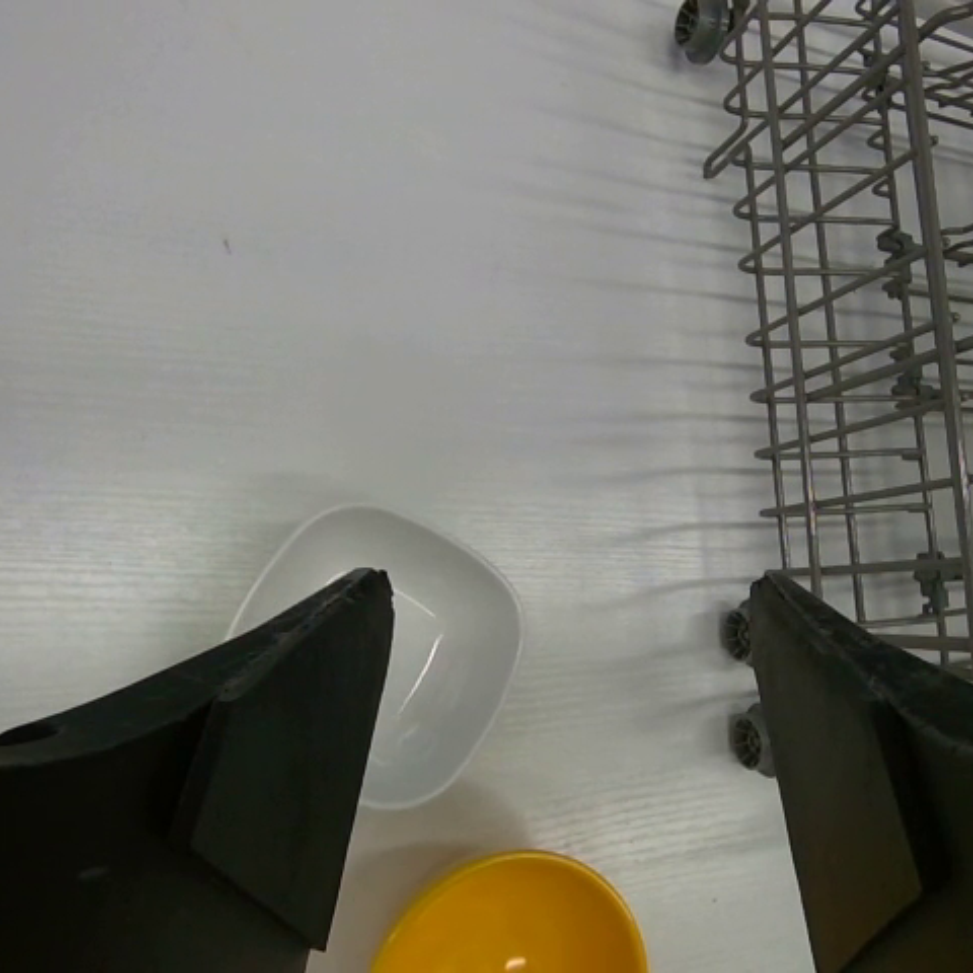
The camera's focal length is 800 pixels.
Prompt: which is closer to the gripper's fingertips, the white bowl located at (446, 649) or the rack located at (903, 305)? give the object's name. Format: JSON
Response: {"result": "white bowl"}

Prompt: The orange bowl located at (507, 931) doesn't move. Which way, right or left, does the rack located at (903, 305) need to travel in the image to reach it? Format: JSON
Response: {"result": "left"}

